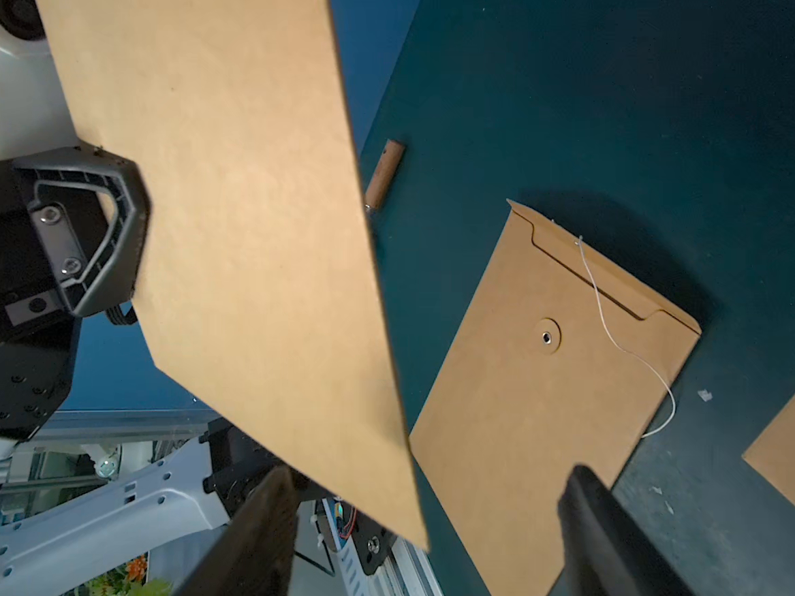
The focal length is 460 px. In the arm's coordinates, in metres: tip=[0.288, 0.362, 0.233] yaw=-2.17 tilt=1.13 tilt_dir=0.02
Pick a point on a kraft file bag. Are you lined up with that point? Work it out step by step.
Kraft file bag: at (225, 139)
Spot straight below the gripper: (776, 460)
Error right in the picture ~ -0.014 m
Error up in the picture ~ 0.069 m
Picture right, in the arm's axes = (cos(yaw), sin(yaw)) = (cos(-2.17), sin(-2.17)) = (-0.564, -0.826)
Picture up, in the arm's axes = (-sin(yaw), cos(yaw)) = (0.826, -0.564)
Move = error right * picture right + error up * picture up = -0.014 * (-0.564, -0.826) + 0.069 * (0.826, -0.564) = (0.065, -0.027) m
Goal = tip + move = (0.288, 0.362) + (0.065, -0.027) = (0.353, 0.335) m
Distance to move = sqrt(0.065**2 + (-0.027)**2) = 0.070 m
Lined up (within 0.02 m)? 0.070 >= 0.02, so no
